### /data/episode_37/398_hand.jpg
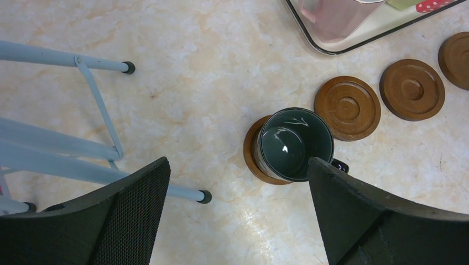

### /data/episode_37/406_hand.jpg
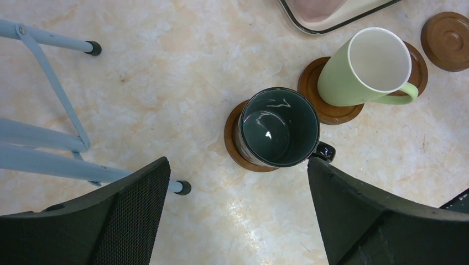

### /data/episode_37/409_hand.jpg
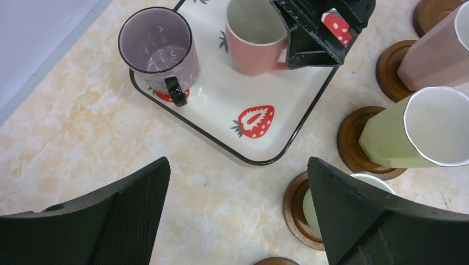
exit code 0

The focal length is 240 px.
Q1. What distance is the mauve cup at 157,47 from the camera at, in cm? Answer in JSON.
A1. {"answer_cm": 35.5}

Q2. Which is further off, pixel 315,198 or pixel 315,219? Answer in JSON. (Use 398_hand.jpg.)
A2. {"answer": "pixel 315,219"}

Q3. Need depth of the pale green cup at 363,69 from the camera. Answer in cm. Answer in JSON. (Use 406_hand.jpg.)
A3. {"answer_cm": 33.4}

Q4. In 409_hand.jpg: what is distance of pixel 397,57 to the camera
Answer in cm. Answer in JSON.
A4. {"answer_cm": 36.9}

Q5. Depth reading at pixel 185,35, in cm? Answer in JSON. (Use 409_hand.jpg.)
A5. {"answer_cm": 31.4}

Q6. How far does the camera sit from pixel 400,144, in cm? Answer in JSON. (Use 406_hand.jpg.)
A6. {"answer_cm": 38.3}

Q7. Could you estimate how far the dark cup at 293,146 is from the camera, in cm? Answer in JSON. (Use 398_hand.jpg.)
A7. {"answer_cm": 37.0}

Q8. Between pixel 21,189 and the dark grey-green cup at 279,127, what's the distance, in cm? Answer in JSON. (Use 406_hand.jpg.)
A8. {"answer_cm": 35.2}

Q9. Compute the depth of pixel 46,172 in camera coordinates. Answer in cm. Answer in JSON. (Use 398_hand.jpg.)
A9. {"answer_cm": 13.9}

